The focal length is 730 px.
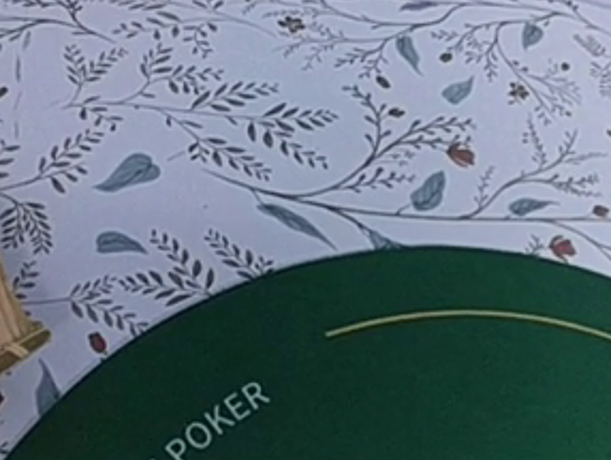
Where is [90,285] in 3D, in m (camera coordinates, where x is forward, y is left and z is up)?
(0.304, 0.093, -0.023)

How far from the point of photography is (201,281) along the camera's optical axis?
12.42 inches

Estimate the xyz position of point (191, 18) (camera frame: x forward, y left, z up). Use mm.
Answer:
(407, 68, 121)

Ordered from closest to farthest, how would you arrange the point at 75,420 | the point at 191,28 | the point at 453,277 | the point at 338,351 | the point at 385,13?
1. the point at 75,420
2. the point at 338,351
3. the point at 453,277
4. the point at 191,28
5. the point at 385,13

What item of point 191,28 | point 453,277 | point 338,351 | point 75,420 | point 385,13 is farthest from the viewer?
point 385,13

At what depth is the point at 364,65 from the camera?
410 mm

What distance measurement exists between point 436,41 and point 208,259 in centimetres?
21.1

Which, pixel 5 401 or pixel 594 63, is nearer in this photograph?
pixel 5 401

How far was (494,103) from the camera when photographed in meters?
0.413

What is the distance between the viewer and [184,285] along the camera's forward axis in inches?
12.30

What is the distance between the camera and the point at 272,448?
0.276 m

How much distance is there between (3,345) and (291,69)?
22.0cm

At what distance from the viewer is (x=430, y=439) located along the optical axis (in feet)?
0.946

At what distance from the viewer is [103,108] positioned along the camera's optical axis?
358 millimetres

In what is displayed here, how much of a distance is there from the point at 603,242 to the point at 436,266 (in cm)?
10.3

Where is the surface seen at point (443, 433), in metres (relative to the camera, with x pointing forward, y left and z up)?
(0.291, -0.056, -0.085)

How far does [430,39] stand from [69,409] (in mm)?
301

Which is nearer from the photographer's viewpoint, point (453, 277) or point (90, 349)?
point (90, 349)

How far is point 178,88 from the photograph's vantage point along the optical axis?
1.228 ft

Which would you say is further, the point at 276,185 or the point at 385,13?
the point at 385,13

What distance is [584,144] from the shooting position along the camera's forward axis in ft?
1.344

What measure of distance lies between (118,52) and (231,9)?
0.246ft
